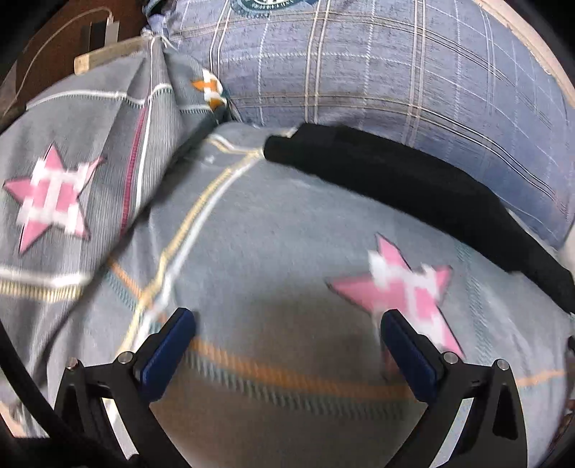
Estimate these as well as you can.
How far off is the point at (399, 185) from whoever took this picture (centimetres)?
roughly 16.7 centimetres
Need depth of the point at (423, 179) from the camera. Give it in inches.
roughly 6.4 inches
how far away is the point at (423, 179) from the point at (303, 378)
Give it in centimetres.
roughly 18.1 centimetres
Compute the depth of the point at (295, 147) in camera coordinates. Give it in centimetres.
roughly 18.8 centimetres
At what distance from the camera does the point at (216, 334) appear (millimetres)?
roughly 103 millimetres
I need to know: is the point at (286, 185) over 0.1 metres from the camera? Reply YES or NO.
YES
